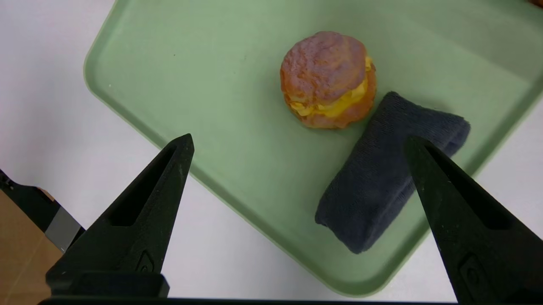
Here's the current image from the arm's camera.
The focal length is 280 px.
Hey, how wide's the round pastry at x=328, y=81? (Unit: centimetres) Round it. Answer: 7
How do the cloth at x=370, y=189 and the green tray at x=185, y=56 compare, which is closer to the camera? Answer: cloth
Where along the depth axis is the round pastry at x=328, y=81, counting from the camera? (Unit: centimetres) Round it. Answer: 19
